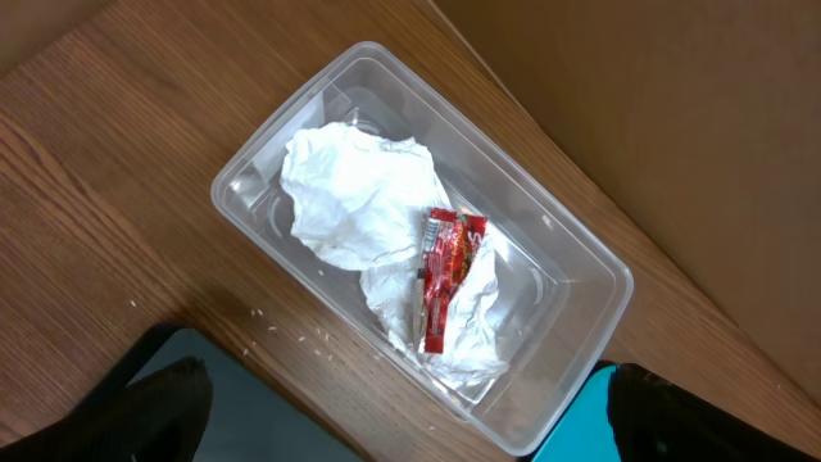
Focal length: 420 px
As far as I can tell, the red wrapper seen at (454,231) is 15.8 in from the camera.
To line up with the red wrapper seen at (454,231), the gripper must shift right.
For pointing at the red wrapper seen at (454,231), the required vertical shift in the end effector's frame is down.
